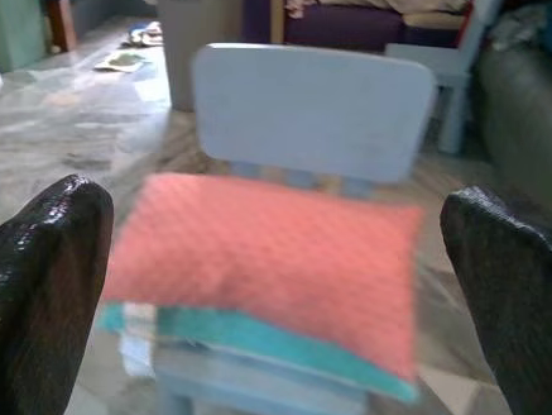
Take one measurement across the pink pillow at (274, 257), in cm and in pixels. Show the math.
Real size ≈ 39.3 cm
Edge pixels: (129, 220), (412, 294)
Apparent size = √((412 − 129)² + (294 − 220)²) = 293 px
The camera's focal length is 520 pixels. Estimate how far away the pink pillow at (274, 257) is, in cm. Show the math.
Depth = focal length × real size ÷ apparent size = 520 × 39.3 ÷ 293 = 69.7 cm
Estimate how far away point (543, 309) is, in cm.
7.0
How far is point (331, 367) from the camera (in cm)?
64.2
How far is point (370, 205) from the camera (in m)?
0.731
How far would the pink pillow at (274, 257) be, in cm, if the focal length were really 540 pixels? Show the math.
Depth = focal length × real size ÷ apparent size = 540 × 39.3 ÷ 293 = 72.4 cm
